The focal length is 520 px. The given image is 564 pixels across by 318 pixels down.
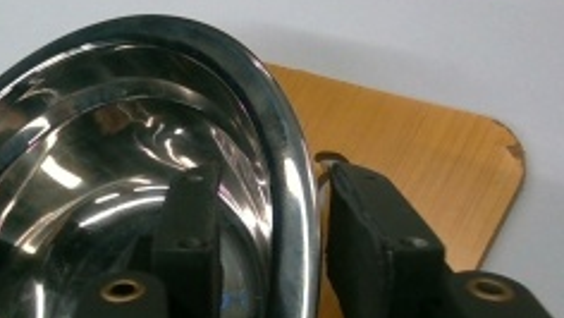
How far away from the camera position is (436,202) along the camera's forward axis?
0.12 m

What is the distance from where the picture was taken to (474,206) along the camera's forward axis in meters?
0.12

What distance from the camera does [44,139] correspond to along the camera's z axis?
0.15 metres

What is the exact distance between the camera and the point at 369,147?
5.48 inches

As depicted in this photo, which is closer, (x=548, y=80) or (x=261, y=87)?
(x=261, y=87)

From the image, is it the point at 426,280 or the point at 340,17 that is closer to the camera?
the point at 426,280

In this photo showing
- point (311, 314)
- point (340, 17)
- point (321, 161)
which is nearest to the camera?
point (311, 314)

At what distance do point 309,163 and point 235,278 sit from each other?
0.05 m

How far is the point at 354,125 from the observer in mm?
144

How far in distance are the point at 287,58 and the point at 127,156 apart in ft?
0.20

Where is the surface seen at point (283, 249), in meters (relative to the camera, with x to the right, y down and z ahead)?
(0.000, 0.012, 0.070)

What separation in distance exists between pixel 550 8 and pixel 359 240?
3.81 inches

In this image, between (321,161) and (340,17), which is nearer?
(321,161)

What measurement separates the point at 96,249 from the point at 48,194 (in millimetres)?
23

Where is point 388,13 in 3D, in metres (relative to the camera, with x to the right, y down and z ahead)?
(0.032, -0.044, 0.163)

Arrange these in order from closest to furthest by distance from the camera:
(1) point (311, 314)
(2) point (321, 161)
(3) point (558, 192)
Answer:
(1) point (311, 314) < (3) point (558, 192) < (2) point (321, 161)

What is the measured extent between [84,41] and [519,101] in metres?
0.11

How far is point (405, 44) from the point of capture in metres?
0.15

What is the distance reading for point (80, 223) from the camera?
0.15 m

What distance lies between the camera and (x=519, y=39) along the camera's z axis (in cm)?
14.0

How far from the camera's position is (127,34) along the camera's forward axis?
117 mm

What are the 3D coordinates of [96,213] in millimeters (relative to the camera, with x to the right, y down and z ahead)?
(-55, 16, 149)

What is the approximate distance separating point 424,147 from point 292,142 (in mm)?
63
